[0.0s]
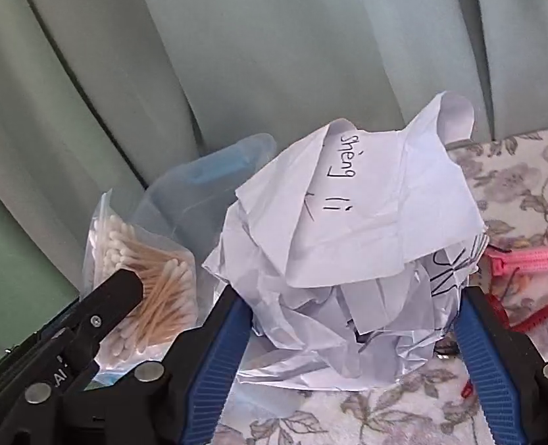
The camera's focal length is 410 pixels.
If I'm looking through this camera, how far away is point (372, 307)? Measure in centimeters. 9.9 cm
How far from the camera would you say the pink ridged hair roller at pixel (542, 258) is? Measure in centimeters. 32.4 cm
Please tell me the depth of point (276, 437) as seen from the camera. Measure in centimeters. 38.4 cm
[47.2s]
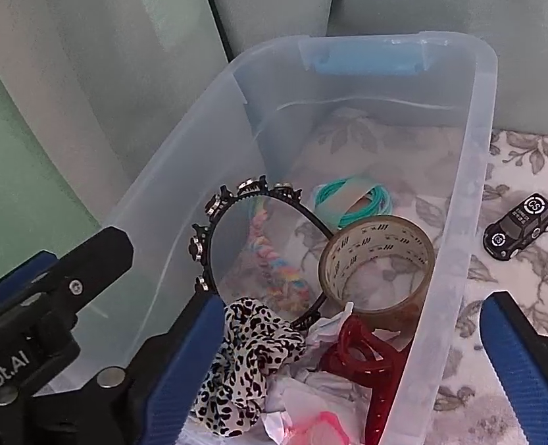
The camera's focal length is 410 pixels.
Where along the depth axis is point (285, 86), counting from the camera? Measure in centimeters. 34.1 cm
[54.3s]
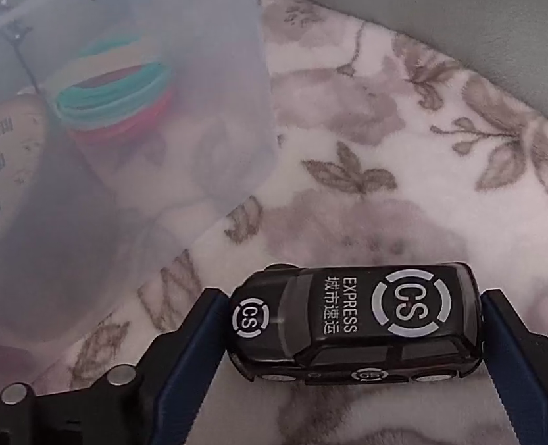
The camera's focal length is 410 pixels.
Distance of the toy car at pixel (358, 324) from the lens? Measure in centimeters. 9.0 cm
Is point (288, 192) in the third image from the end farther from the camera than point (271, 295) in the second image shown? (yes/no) No
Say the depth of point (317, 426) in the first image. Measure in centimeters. 36.8 cm
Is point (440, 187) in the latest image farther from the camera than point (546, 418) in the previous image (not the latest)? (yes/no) Yes
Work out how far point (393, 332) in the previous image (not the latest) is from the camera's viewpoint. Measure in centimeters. 26.8 cm
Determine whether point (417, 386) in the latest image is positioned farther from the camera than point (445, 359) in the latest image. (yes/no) Yes
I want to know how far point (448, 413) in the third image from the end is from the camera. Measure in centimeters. 30.7 cm
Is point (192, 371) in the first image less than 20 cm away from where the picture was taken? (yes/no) Yes
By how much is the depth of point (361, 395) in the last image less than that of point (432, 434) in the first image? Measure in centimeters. 19.1 cm
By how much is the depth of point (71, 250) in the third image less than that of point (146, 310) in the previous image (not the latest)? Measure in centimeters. 15.4 cm
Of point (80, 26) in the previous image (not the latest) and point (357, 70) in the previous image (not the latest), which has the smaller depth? Point (80, 26) in the previous image (not the latest)
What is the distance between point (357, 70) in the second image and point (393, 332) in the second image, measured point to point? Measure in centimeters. 20.1 cm
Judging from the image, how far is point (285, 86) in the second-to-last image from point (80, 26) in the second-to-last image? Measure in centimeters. 18.3 cm
